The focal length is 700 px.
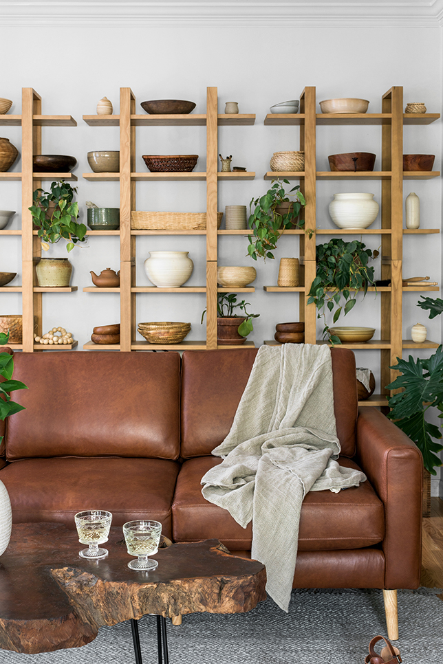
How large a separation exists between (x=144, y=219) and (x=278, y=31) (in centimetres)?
143

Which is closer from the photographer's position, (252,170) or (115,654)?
(115,654)

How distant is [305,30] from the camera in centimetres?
411

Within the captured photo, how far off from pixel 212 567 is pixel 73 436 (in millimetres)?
1427

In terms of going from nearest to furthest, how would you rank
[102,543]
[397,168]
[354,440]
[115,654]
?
[102,543]
[115,654]
[354,440]
[397,168]

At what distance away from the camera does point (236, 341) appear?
3933mm

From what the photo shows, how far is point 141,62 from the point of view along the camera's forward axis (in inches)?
162

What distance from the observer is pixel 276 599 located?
2409 mm

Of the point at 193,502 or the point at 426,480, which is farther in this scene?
the point at 426,480

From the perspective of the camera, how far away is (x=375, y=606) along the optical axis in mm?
2722

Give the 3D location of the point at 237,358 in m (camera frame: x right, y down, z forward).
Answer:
(0.07, 0.12, 3.16)

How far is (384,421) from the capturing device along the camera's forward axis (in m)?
2.91

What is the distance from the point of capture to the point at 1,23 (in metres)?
4.07

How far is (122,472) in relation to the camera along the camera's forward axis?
2784 mm

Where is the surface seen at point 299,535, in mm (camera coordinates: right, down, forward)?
(269, 700, 2465)

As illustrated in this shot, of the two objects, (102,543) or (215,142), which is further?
(215,142)

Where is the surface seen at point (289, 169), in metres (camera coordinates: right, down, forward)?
(0.38, -0.92, 3.90)

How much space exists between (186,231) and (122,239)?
0.36 meters

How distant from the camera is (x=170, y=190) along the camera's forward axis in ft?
13.7

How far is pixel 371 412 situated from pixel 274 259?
141cm

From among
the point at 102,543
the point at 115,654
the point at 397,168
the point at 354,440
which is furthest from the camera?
the point at 397,168

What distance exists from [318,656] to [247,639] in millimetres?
253

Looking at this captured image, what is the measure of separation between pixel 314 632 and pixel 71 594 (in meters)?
1.15
